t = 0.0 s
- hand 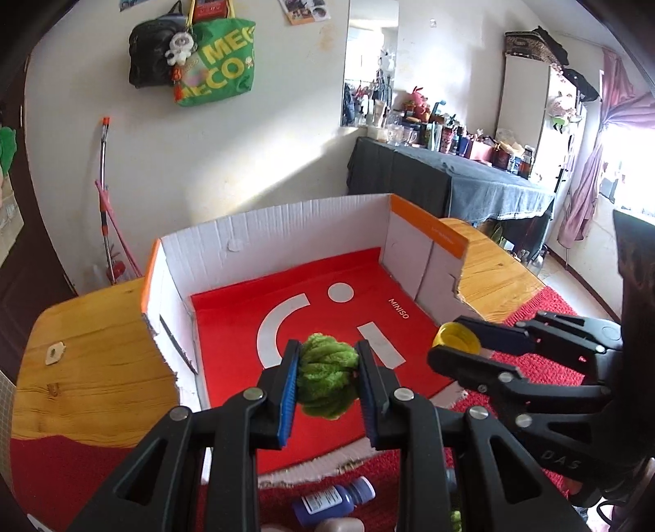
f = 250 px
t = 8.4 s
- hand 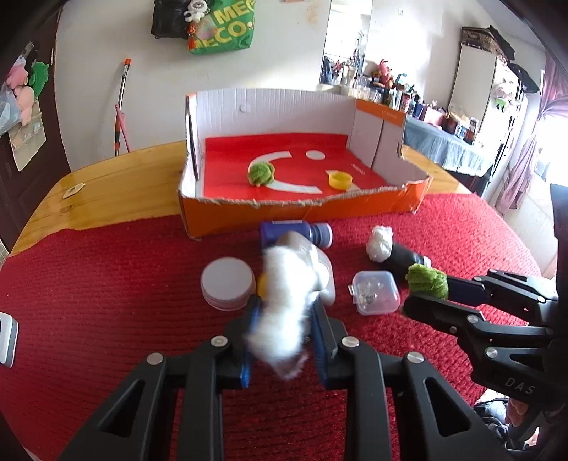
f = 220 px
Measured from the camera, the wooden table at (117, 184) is 10 inches away.
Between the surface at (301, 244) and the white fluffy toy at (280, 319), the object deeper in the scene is the surface at (301, 244).
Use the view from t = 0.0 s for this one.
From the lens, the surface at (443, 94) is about 44 inches away.
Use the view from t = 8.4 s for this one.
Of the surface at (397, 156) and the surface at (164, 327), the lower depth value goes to the surface at (164, 327).
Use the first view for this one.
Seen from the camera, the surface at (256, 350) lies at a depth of 9 inches.
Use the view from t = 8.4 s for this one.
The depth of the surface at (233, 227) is 7 inches.
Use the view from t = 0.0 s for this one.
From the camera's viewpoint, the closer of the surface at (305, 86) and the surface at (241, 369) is the surface at (241, 369).
